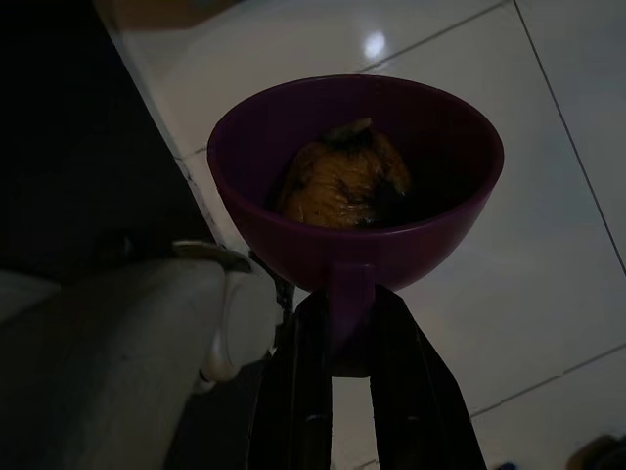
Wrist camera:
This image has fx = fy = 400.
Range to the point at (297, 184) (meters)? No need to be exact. 0.18 meters
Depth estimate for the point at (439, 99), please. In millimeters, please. 150 millimeters
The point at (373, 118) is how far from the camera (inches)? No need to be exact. 7 inches
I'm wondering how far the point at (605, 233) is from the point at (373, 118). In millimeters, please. 644 millimeters
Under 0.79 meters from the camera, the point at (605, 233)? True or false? true
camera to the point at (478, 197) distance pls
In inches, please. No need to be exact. 4 inches
